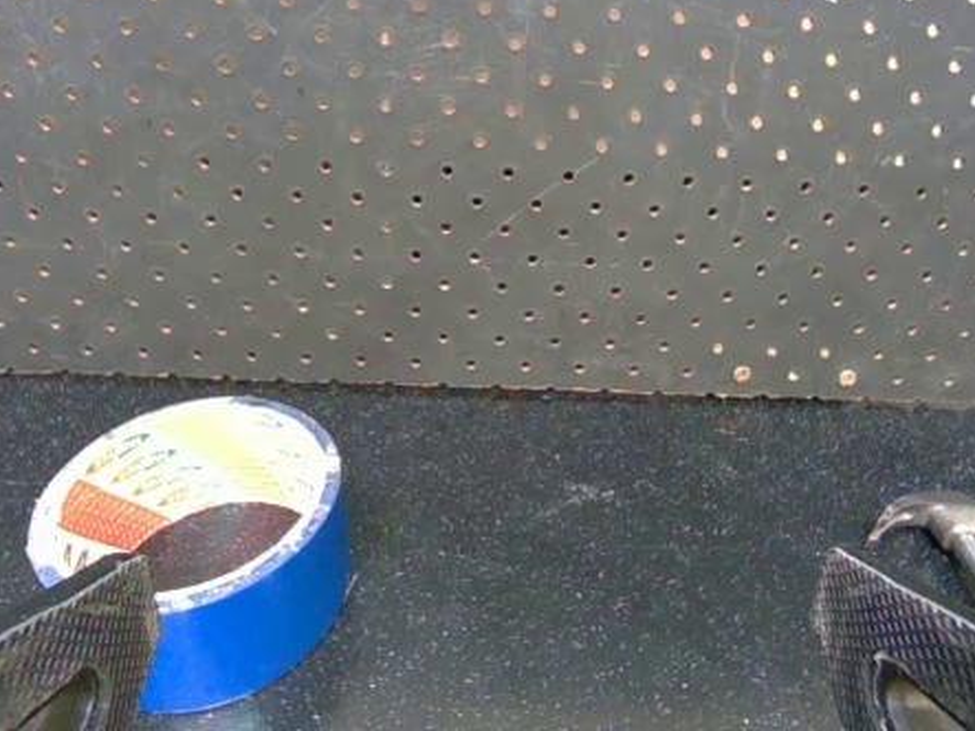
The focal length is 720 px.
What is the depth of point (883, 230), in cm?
31.4
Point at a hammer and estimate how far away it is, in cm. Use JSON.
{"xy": [954, 514], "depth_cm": 27.2}
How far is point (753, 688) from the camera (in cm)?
22.8
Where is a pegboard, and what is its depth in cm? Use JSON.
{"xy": [758, 168], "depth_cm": 30.3}
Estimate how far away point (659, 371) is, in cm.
34.1
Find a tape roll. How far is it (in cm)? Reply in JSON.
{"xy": [199, 489], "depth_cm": 27.0}
